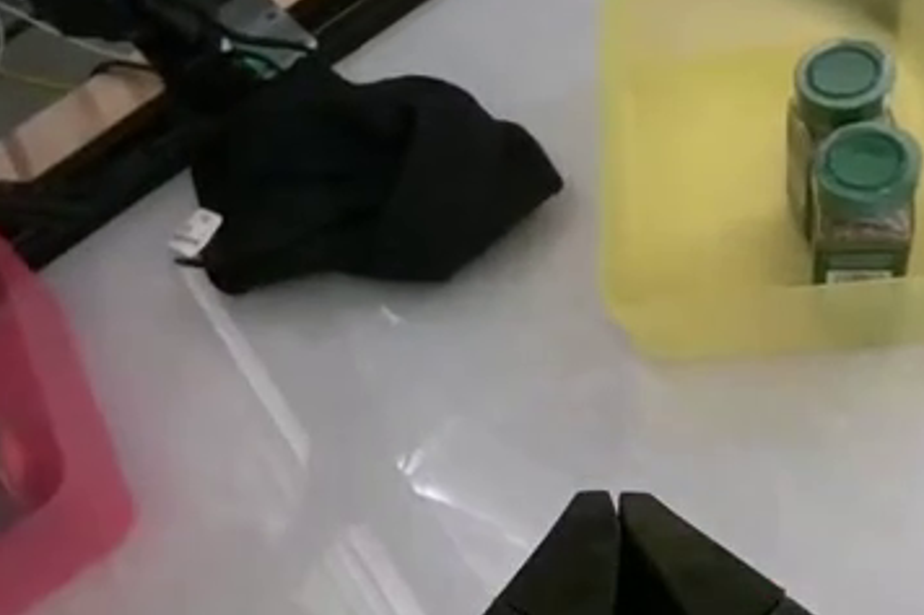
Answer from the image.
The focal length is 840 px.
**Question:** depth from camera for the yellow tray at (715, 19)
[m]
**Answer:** Approximately 0.543 m.

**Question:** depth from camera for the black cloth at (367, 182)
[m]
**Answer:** Approximately 0.512 m.

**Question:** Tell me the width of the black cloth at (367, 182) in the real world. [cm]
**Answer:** I'd say 12.0 cm.

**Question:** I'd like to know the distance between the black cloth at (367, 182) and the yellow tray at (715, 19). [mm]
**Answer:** Best guess: 248 mm.

